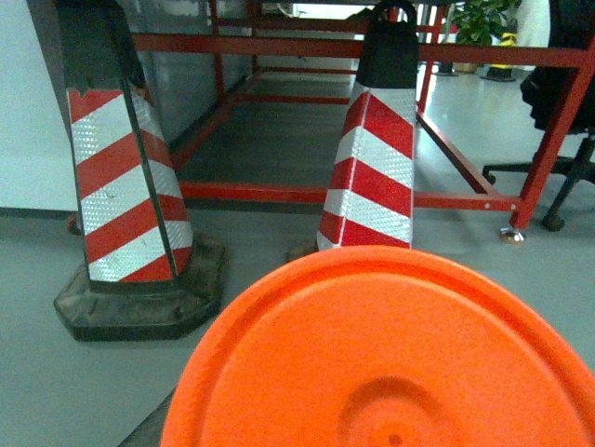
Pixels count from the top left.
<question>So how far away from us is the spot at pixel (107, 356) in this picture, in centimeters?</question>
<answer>79.2 cm</answer>
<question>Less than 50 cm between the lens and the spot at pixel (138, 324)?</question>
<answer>No</answer>
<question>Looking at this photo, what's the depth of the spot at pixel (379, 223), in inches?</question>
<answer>32.5 in</answer>
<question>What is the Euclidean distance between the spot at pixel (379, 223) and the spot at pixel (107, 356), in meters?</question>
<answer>0.648 m</answer>
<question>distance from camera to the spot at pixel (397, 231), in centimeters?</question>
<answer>84.1 cm</answer>
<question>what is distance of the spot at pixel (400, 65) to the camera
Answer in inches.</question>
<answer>27.6 in</answer>
